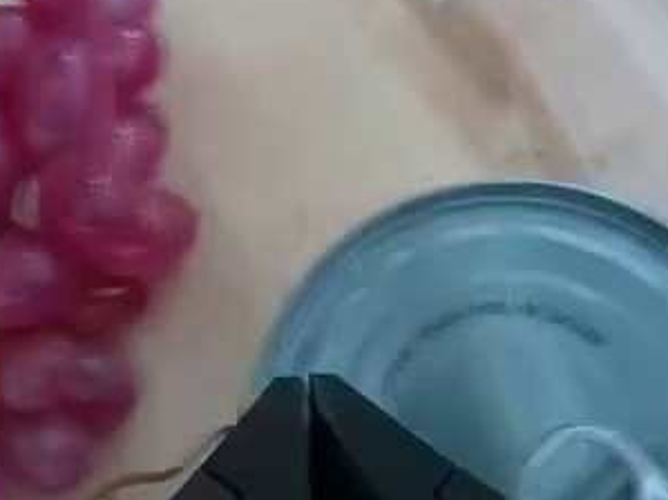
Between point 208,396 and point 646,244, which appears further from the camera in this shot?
point 208,396

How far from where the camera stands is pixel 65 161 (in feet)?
0.410

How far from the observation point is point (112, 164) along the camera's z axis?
12.7 centimetres

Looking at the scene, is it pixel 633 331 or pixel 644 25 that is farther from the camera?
pixel 644 25

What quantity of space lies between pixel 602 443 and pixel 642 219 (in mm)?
37

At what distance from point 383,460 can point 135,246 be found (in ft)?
0.222

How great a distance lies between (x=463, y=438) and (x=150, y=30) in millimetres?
102

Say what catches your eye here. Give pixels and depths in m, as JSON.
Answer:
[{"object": "pull-tab lid", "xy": [557, 373], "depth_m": 0.121}]

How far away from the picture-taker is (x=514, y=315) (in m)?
0.124

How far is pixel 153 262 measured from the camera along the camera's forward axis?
0.440 ft

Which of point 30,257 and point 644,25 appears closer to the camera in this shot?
point 30,257

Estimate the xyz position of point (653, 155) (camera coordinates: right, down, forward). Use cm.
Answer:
(6.6, -2.0, 16.3)

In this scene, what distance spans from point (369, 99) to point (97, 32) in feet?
0.208

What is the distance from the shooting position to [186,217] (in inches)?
6.14

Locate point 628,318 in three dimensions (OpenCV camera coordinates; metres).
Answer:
(0.046, 0.011, 0.121)

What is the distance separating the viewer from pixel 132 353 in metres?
0.157

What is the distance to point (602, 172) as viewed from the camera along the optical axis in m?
0.163

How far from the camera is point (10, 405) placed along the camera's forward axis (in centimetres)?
12.4
